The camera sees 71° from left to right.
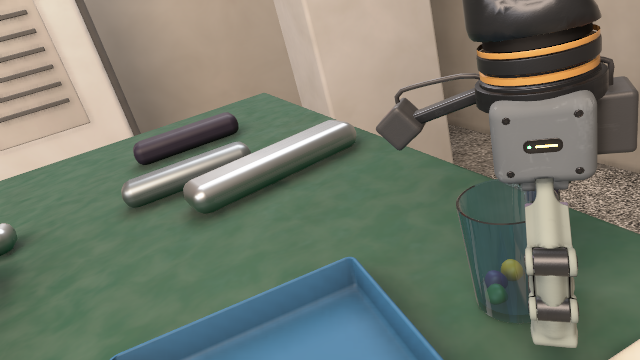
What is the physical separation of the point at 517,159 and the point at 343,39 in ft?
5.92

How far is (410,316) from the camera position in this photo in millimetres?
365

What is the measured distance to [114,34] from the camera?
2506mm

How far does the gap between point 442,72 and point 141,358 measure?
9.865ft

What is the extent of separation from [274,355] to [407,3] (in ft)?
6.41

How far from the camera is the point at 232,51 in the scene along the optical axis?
9.107 ft

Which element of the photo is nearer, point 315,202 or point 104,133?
point 315,202

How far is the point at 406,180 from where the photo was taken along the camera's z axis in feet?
1.95

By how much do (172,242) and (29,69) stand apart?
4.798ft

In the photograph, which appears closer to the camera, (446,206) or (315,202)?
(446,206)

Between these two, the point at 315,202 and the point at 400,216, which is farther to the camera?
the point at 315,202

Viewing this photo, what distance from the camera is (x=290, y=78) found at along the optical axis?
296.6cm

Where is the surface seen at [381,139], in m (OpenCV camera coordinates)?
(0.105, -0.069, 0.764)

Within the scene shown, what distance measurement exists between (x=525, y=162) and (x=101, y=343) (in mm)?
415

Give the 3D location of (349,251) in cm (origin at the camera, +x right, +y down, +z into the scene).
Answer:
(3.1, 7.6, 47.5)

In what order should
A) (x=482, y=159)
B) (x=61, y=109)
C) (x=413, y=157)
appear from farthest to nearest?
(x=482, y=159) > (x=61, y=109) > (x=413, y=157)

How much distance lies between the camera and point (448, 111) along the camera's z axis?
28.3cm

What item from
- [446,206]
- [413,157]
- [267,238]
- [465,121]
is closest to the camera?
[446,206]

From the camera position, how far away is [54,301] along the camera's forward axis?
0.54 m

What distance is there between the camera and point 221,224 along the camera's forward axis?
0.61 meters

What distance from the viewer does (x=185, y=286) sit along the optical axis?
49.3 cm

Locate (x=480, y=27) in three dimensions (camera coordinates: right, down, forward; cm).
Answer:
(8.5, -8.1, 23.7)

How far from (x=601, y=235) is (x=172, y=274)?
1.465 feet
